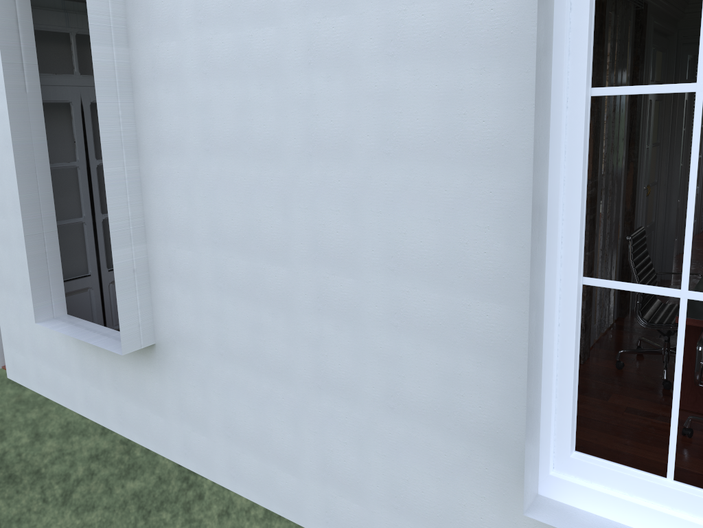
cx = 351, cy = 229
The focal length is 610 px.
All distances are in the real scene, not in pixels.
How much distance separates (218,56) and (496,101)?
4.42 ft

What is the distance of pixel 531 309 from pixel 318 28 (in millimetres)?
1342

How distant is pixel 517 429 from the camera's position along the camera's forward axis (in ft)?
6.98

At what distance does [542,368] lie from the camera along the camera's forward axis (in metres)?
1.89

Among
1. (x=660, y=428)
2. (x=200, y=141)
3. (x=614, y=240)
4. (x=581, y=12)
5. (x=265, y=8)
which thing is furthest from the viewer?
(x=614, y=240)

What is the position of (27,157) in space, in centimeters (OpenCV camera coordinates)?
(-196, -44, 367)

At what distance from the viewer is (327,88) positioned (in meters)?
2.39

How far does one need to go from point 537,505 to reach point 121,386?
2.67m

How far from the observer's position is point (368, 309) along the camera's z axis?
244 centimetres

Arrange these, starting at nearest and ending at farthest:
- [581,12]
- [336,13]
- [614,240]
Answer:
[581,12], [336,13], [614,240]

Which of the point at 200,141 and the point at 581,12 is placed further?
the point at 200,141

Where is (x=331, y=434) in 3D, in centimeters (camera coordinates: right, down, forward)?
(-9, 90, 269)

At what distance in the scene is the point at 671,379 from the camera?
4324mm

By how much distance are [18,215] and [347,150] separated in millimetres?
2878

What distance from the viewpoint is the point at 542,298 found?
183cm

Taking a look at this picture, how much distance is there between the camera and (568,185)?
5.79 ft

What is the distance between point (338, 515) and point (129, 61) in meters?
2.43

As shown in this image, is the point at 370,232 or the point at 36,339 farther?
the point at 36,339

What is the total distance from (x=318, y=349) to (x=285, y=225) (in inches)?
21.9

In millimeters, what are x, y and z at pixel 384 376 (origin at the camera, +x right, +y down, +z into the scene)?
(134, 589, 2450)

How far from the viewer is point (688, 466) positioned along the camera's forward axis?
3277 mm

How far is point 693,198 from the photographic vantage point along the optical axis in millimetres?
1600
